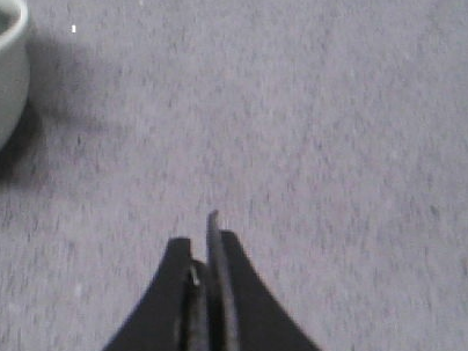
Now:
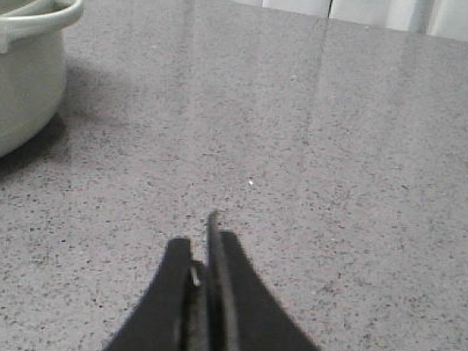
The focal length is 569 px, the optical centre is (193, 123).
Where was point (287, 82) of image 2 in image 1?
[299, 51]
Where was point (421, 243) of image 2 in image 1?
[450, 301]
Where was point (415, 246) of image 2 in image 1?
[443, 305]
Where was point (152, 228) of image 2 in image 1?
[131, 289]
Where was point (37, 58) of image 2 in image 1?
out of view
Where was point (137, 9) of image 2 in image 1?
out of view
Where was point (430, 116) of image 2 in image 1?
[467, 97]
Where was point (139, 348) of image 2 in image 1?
on the gripper
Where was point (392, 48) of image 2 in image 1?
out of view
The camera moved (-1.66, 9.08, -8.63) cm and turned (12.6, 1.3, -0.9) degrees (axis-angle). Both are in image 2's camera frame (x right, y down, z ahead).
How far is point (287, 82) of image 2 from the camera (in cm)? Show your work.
In image 1: (299, 51)
Lens distortion: small
Without the rotation = (299, 51) rotated by (-12.6, -1.3, 0.9) degrees = (285, 178)
Parallax in y = 178 - 82 = 96 px
Pixels from centre = 178 - 123 = 55 px
Depth = (focal length × move down - pixels from centre × move ahead) / parallax = (569 × 9.08 - 55 × (-8.63)) / 96 = (5166.52 - (-474.65)) / 96 = 5641.17 / 96 = 58.8 cm
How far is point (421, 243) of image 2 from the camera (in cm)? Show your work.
In image 1: (450, 301)
Lens distortion: small
Without the rotation = (450, 301) rotated by (-12.6, -1.3, 0.9) degrees = (456, 453)
Parallax in y = 453 - 243 = 210 px
Pixels from centre = 453 - 123 = 330 px
Depth = (focal length × move down - pixels from centre × move ahead) / parallax = (569 × 9.08 - 330 × (-8.63)) / 210 = (5166.52 - (-2847.9)) / 210 = 8014.42 / 210 = 38.2 cm
